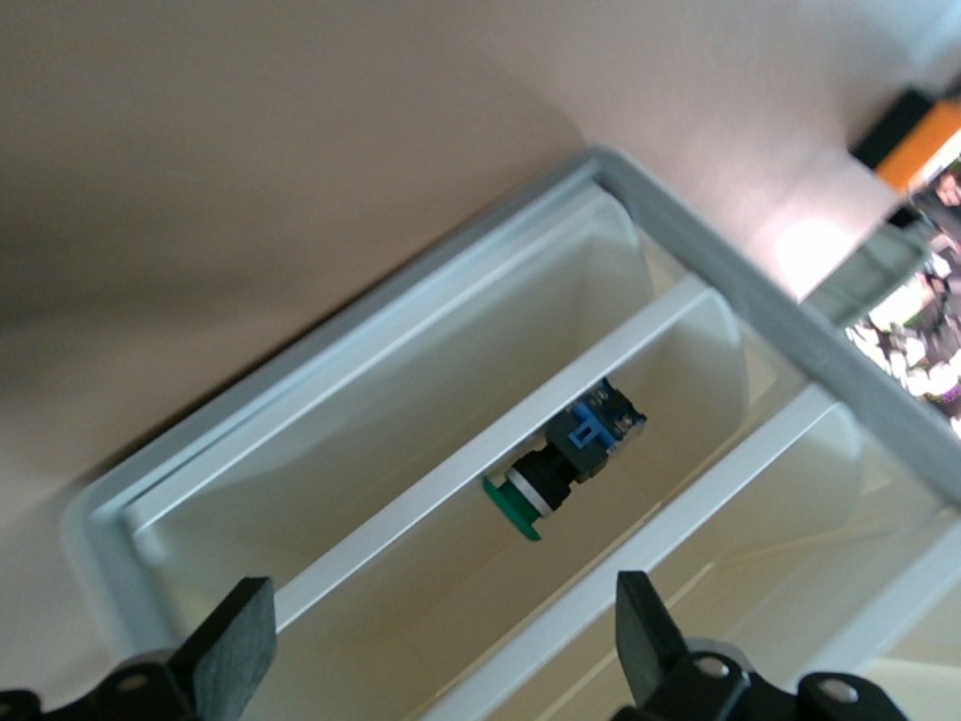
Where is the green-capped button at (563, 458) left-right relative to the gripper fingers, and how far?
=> 4.6 centimeters right.
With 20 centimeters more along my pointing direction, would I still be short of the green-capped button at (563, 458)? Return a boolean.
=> False
